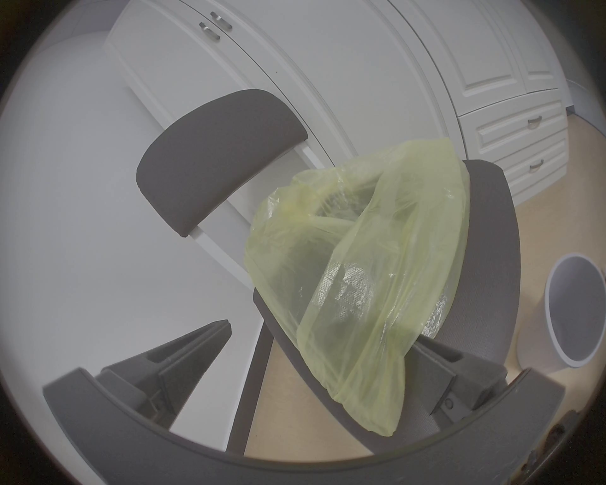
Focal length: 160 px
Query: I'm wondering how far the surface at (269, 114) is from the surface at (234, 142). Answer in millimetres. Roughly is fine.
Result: 118 mm.
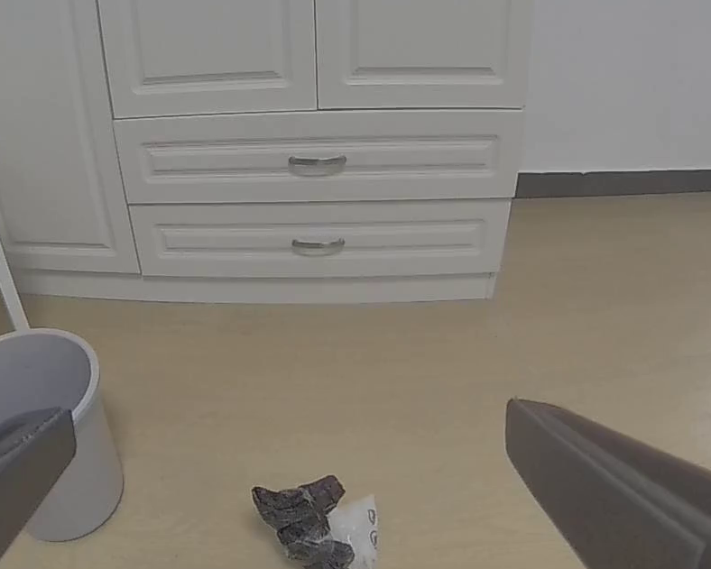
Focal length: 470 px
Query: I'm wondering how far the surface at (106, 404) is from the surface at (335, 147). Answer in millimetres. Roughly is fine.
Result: 639 mm.
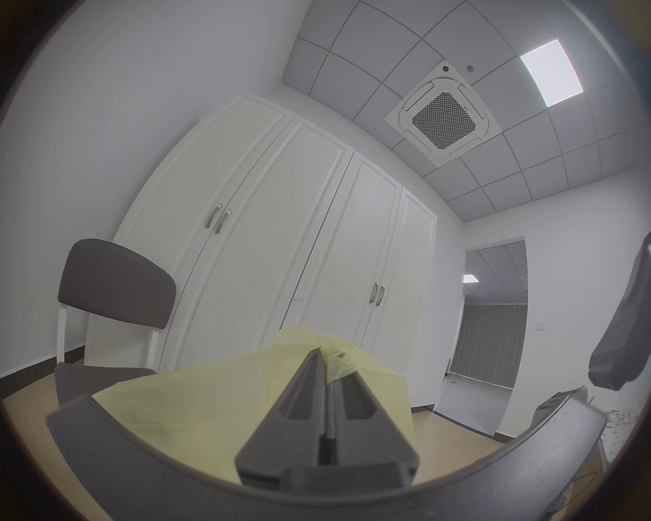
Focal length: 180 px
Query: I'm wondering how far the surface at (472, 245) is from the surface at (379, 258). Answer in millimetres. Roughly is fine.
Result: 2408 mm.
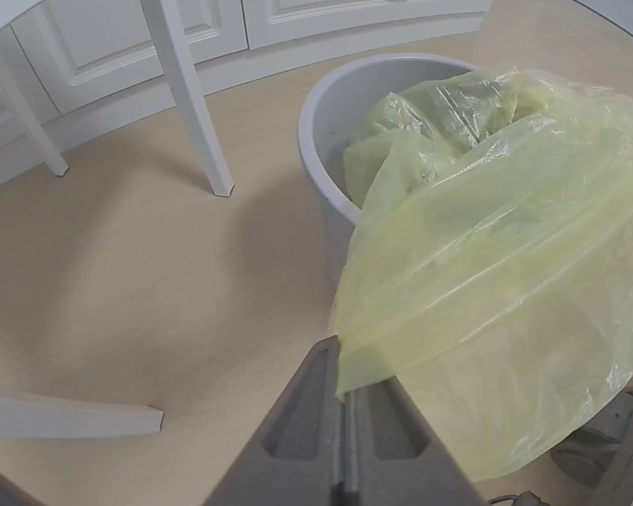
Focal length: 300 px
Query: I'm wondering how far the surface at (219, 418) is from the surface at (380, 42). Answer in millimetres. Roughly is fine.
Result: 845 mm.
